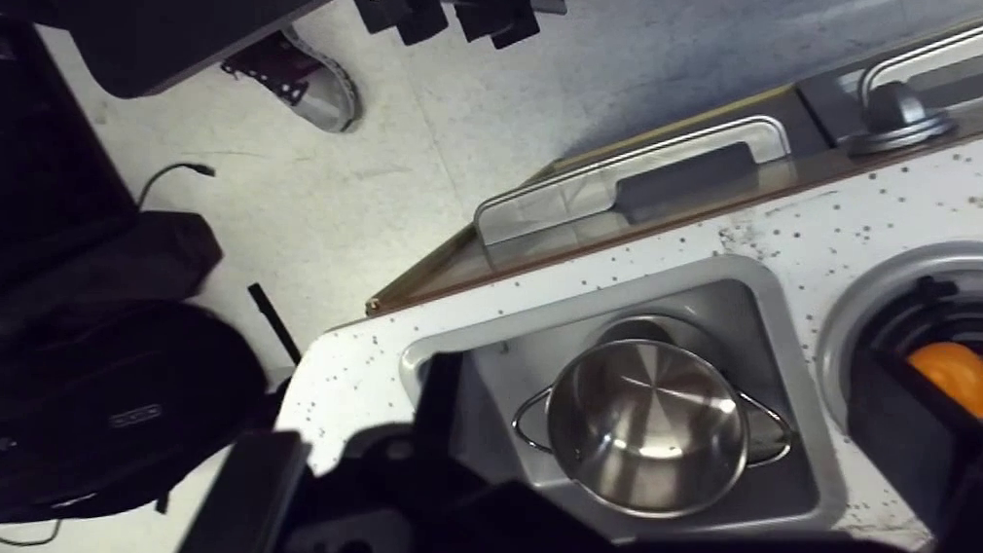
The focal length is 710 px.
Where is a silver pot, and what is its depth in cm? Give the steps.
Pixel: (646, 414)
Endpoints: (585, 351), (716, 500)
Apparent span = √((716 − 585)² + (500 − 351)²) = 198 px
True span ≈ 12.9 cm
Distance = focal length × true span / apparent span = 710 × 12.9 / 198 = 46.3 cm
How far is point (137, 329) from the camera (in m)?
1.132
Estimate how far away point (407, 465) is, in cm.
10.9
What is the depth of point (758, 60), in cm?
94.2
